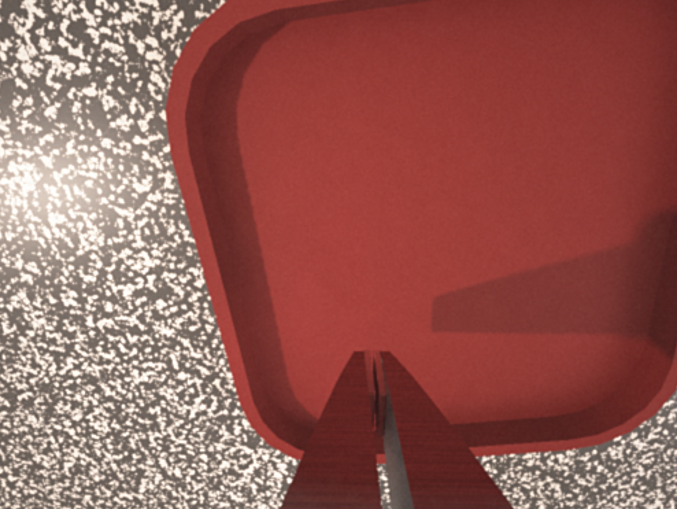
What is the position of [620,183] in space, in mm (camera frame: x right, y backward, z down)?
(101, -126, -25)

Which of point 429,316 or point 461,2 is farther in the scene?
point 429,316

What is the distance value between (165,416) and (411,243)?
5.69 inches

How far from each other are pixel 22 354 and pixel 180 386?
7.2cm

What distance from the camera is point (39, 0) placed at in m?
0.113

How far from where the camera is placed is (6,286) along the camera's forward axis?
0.149 meters

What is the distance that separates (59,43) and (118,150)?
0.036 meters

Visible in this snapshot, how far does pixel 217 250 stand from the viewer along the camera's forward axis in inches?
5.00

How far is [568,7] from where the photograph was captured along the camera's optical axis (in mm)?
108

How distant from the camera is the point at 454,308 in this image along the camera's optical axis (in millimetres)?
145

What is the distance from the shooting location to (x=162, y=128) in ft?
0.413

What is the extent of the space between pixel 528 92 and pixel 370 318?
0.099 meters

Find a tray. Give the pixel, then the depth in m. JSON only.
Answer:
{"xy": [473, 179], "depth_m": 0.127}

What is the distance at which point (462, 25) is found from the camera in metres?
0.111

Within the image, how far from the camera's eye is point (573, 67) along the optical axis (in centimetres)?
11.4

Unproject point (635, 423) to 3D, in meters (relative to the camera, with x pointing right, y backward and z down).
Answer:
(0.124, -0.147, 0.071)
